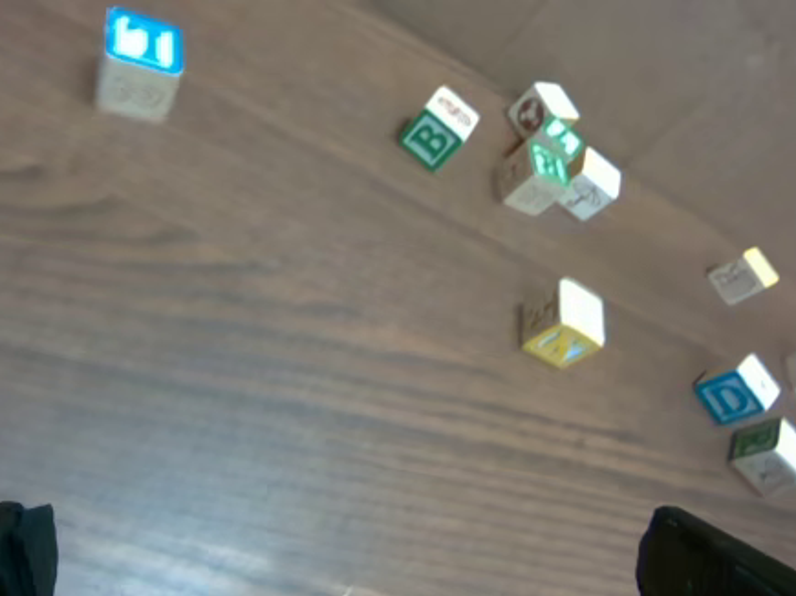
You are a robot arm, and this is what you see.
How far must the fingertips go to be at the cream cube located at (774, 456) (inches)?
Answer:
14.3 in
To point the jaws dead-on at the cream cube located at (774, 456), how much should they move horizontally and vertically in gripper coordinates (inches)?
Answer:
right by 10.3 in; down by 5.7 in
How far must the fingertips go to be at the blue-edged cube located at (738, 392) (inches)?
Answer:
14.6 in
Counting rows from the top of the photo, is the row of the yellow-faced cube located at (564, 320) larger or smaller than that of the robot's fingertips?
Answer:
smaller
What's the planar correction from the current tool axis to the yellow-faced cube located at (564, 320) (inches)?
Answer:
right by 4.7 in; down by 2.2 in
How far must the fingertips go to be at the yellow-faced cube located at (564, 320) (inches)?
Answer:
9.5 in
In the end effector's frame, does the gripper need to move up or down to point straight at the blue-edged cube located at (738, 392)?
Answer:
down
